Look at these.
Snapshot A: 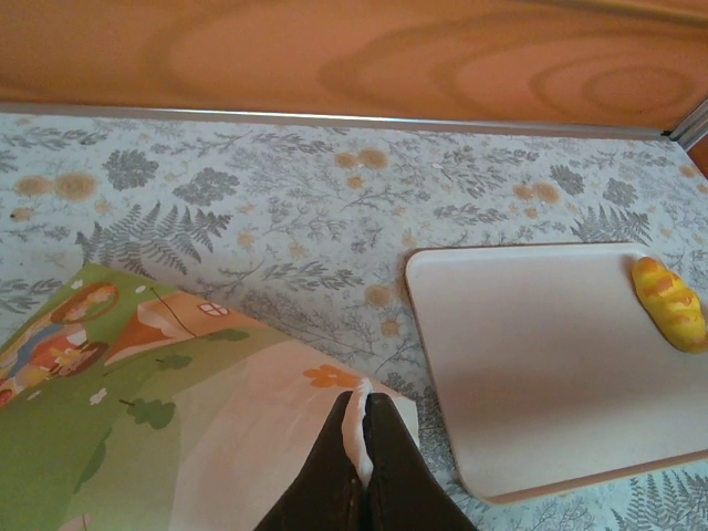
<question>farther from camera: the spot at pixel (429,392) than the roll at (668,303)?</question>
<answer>No.</answer>
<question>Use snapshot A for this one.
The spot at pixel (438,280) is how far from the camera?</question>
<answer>0.499 m from the camera.</answer>
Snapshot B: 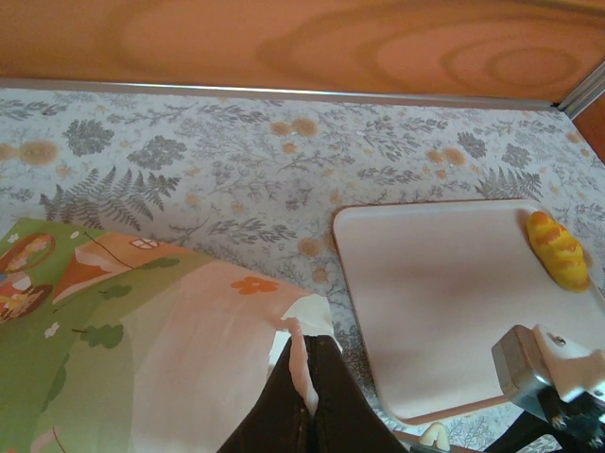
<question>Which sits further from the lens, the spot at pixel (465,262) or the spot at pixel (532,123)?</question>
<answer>My answer is the spot at pixel (532,123).</answer>
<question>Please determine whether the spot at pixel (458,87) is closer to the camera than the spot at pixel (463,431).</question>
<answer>No.</answer>
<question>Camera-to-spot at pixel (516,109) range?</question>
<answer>0.746 m from the camera.</answer>
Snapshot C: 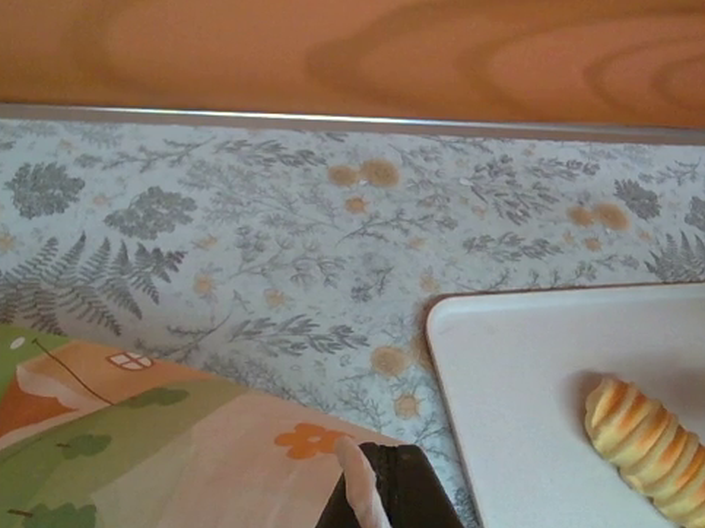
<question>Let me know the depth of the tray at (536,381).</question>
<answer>0.465 m, roughly.</answer>
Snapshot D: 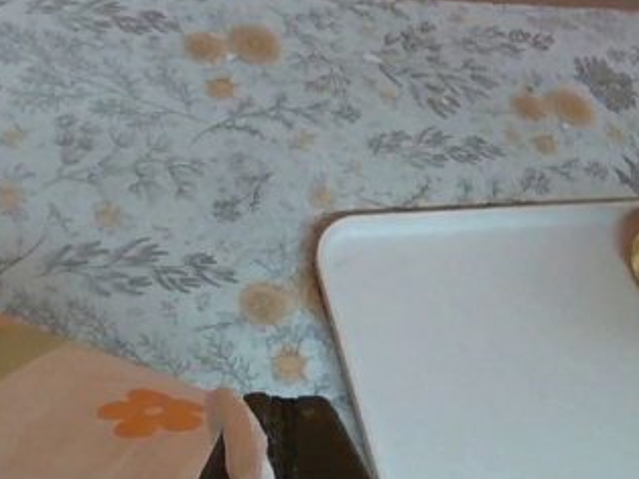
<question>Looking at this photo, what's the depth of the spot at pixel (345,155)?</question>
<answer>Roughly 0.539 m from the viewpoint.</answer>
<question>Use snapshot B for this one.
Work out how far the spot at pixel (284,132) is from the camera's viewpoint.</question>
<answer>Approximately 0.559 m.</answer>
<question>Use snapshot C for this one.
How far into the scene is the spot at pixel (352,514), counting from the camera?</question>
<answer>About 0.068 m.</answer>
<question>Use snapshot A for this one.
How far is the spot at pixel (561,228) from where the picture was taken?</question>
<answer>That's 0.594 m.</answer>
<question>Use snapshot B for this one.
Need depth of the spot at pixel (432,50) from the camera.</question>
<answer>The camera is 0.639 m from the spot at pixel (432,50).</answer>
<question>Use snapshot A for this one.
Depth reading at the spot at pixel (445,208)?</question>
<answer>0.567 m or so.</answer>
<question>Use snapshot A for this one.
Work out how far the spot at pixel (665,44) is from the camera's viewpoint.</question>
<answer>Approximately 0.658 m.</answer>
